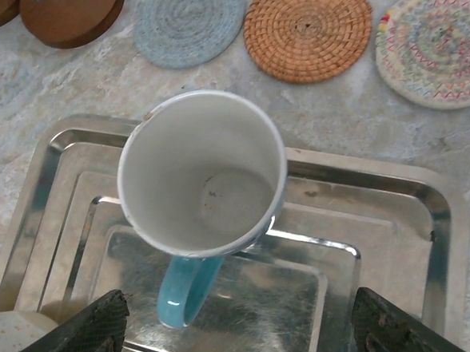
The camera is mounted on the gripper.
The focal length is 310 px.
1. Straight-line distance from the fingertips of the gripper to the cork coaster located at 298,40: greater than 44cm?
No.
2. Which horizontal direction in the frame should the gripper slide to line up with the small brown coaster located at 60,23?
Left.
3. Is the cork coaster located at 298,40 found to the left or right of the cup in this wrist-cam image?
Right.
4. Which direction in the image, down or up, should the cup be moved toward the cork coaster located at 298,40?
Up.
